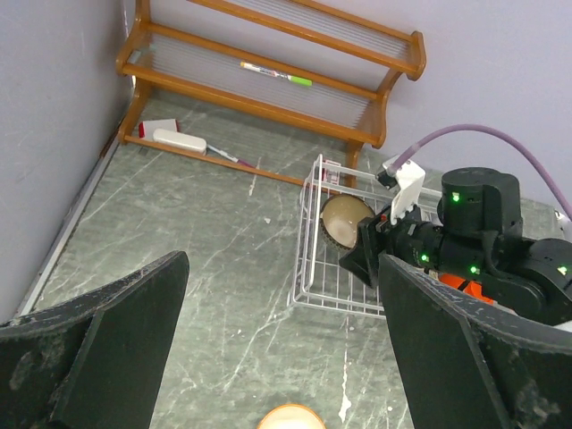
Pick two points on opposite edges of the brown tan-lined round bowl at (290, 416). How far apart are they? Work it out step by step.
Actual size ≈ 7.8 cm
Edge pixels: (264, 416), (318, 416)
Apparent size = 318 − 264 = 54 px
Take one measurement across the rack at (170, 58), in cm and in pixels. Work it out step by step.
Actual size ≈ 49.6 cm
Edge pixels: (122, 48), (384, 111)
Apparent size = √((384 − 122)² + (111 − 48)²) = 269 px
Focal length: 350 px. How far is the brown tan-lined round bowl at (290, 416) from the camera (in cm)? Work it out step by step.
Depth = focal length × actual size / apparent size = 350 × 7.8 / 54 = 50.6 cm
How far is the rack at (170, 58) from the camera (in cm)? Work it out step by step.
Depth = focal length × actual size / apparent size = 350 × 49.6 / 269 = 64.5 cm
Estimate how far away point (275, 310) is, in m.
0.618
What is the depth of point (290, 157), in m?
0.794
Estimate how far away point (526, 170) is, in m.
0.856
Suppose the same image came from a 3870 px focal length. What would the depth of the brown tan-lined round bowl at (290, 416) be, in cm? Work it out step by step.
Depth = focal length × actual size / apparent size = 3870 × 7.8 / 54 = 559.0 cm
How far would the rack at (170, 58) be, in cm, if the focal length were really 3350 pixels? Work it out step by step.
Depth = focal length × actual size / apparent size = 3350 × 49.6 / 269 = 617.7 cm
